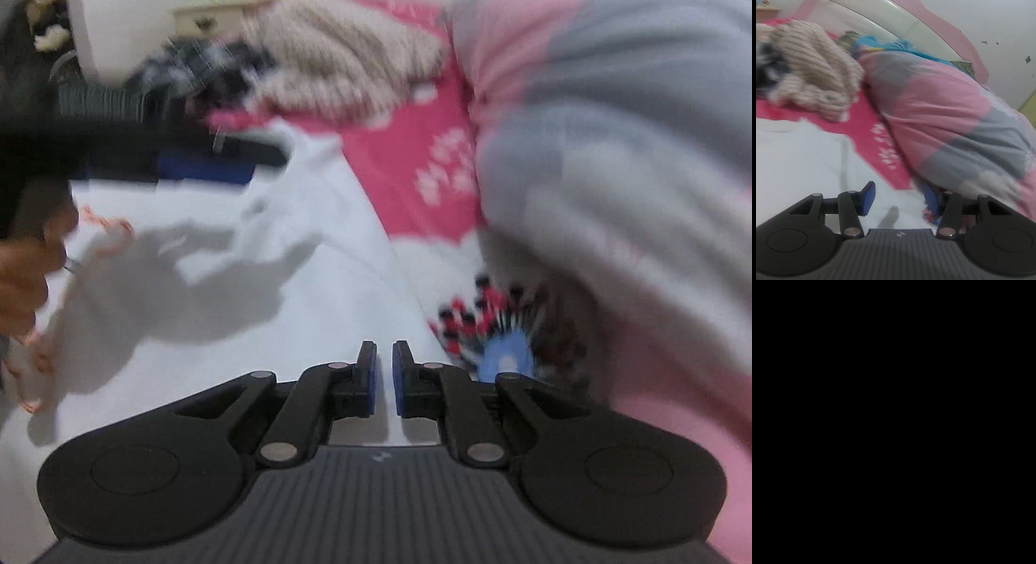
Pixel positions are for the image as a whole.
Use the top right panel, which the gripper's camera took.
(1) Is it the case that the bright pink bedspread located at (864, 122) is closer to the camera than the point at (1019, 79)?
Solution: Yep
(2) Give the depth of the beige knitted garment located at (812, 75) relative to the camera. Answer in mm. A rough figure will do. Spell it out.
Solution: Two hundred fifty-five millimetres
(3) need distance the bright pink bedspread located at (864, 122) to the pink-edged headboard located at (920, 23)
Answer in mm. A rough figure will do. Spell it out.
Solution: Nine hundred twenty-one millimetres
(4) Tell me the distance between the beige knitted garment located at (812, 75) and the point at (921, 16). Answer in mm. A rough figure will do. Spell it out.
Solution: Nine hundred seventy-five millimetres
